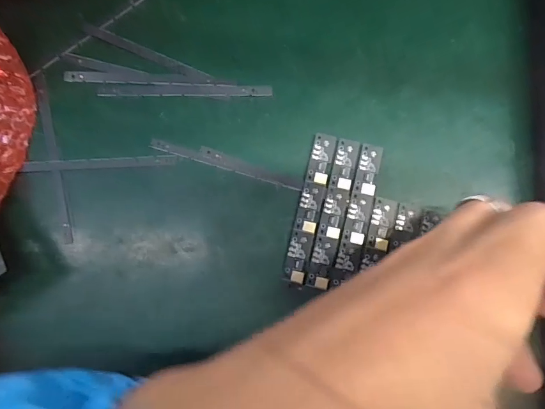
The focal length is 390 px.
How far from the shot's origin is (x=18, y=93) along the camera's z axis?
21.5 cm

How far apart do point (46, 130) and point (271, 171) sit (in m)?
0.124

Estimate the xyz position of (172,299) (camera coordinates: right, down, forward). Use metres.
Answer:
(-0.051, 0.049, 0.203)

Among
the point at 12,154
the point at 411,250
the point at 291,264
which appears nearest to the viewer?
the point at 411,250

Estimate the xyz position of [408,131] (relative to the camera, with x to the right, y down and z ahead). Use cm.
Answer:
(7.1, -3.8, 20.0)

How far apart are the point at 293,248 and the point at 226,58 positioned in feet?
0.360

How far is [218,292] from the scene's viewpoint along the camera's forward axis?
20.0 centimetres

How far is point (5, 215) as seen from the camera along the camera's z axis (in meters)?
0.208

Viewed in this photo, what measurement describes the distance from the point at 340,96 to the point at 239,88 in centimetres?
5.4

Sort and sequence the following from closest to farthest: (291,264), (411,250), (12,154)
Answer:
(411,250), (291,264), (12,154)

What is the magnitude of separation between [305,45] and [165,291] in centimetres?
15.0

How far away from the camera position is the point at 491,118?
196 millimetres

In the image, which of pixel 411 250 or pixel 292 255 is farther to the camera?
pixel 292 255

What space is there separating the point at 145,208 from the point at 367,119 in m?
0.125

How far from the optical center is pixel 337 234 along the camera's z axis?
0.194m

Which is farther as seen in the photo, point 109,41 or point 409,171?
point 109,41

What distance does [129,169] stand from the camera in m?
0.208

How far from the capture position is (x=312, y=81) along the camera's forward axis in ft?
0.682

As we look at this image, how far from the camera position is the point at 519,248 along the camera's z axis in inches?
4.41

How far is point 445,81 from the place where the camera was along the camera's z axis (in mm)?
202

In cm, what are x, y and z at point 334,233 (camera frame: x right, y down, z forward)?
(3.1, 1.5, 19.4)

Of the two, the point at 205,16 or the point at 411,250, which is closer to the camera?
the point at 411,250
